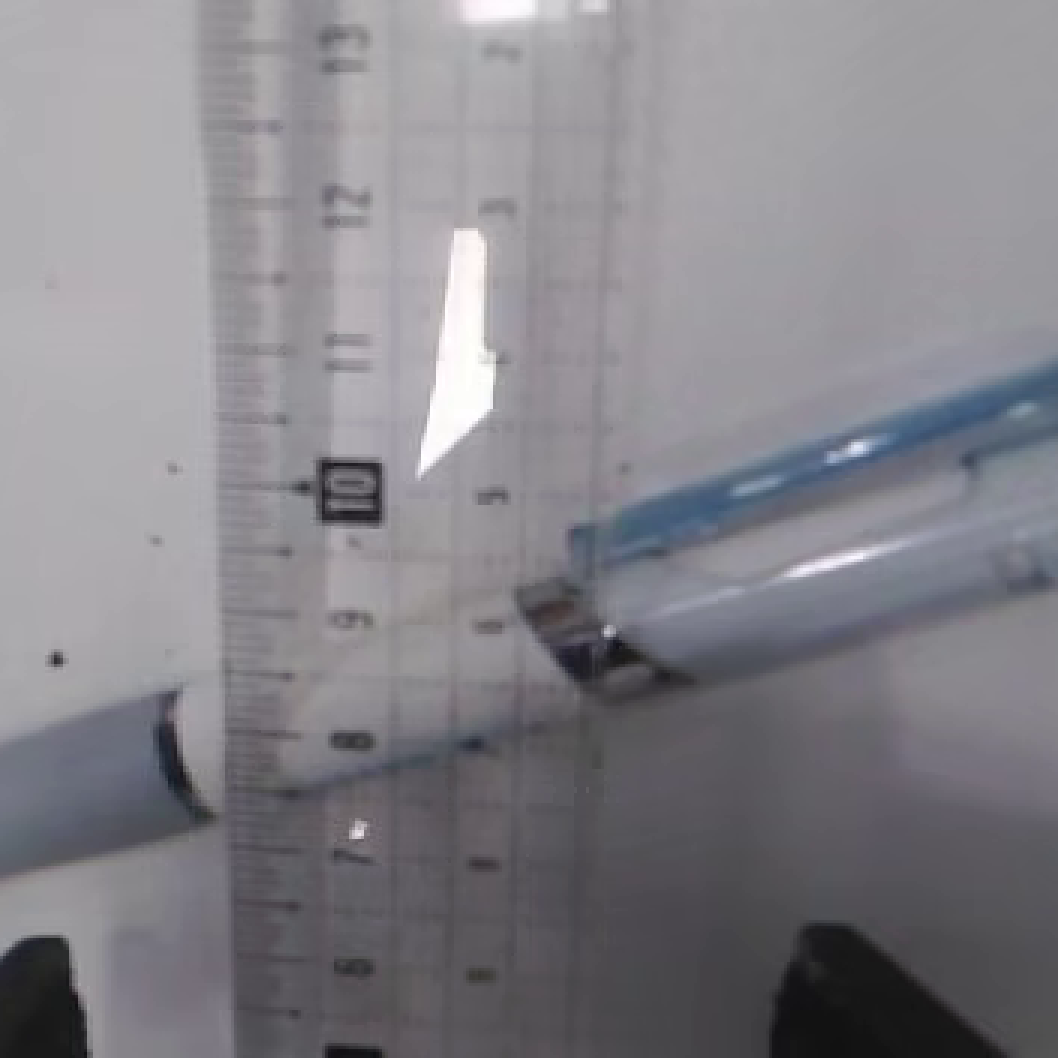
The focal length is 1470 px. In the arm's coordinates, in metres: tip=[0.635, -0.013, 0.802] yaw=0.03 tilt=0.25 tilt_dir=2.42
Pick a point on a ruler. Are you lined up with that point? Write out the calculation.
Ruler: pixel (419, 157)
Where the gripper would land: (437, 928)
Gap right in the picture ≈ -0.002 m
Gap up in the picture ≈ 0.064 m
Picture right, in the arm's axes = (cos(yaw), sin(yaw)) = (cos(0.03), sin(0.03)) = (1.000, 0.030)
Picture up, in the arm's axes = (-sin(yaw), cos(yaw)) = (-0.030, 1.000)
Move = gap right · picture right + gap up · picture up = -0.002 · (1.000, 0.030) + 0.064 · (-0.030, 1.000) = (-0.004, 0.064) m
Goal = tip + move = (0.635, -0.013) + (-0.004, 0.064) = (0.631, 0.051) m
Length of the move = √((-0.004)² + 0.064²) = 0.064 m
Lined up (within 0.02 m)? 0.064 ≥ 0.02, so no
